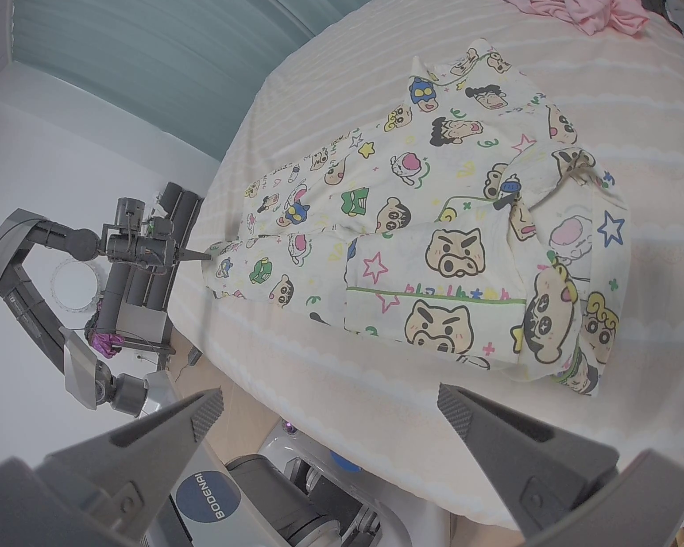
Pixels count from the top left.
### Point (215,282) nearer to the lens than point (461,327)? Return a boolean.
false

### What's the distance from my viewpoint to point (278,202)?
41.5 cm

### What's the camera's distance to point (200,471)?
20.1 cm

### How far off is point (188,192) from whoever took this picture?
186.9 cm

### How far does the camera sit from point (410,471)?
15.9 cm

